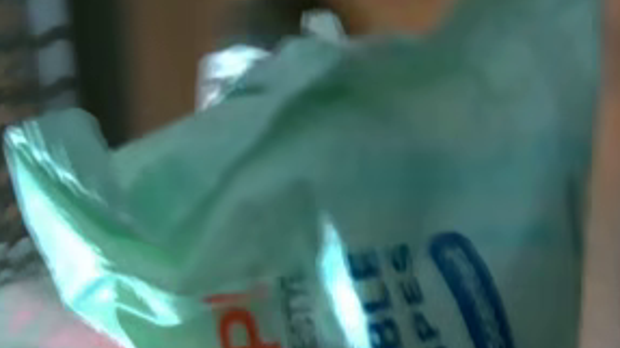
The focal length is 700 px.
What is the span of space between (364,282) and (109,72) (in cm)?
46.0

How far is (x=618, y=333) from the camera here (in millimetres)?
127

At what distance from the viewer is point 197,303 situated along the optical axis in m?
0.097

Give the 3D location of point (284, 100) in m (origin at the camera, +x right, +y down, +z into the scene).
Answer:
(-0.004, -0.011, 0.110)

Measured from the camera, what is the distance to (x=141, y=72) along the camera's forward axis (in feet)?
1.671

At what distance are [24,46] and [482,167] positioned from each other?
44.2cm

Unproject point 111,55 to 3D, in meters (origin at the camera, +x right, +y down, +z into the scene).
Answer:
(-0.142, -0.084, 0.514)

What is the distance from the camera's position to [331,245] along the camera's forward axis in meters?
0.097

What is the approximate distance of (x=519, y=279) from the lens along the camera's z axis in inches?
3.93

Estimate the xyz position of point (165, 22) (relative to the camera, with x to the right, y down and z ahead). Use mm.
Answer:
(-85, -87, 422)

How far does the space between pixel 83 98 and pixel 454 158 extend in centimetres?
45.4

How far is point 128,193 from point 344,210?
1.25 inches

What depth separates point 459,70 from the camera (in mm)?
113

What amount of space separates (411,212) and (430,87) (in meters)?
0.022

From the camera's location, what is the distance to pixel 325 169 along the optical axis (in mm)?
103

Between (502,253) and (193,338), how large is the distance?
46 millimetres

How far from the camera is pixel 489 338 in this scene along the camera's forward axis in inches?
3.72

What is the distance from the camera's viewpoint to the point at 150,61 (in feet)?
1.568
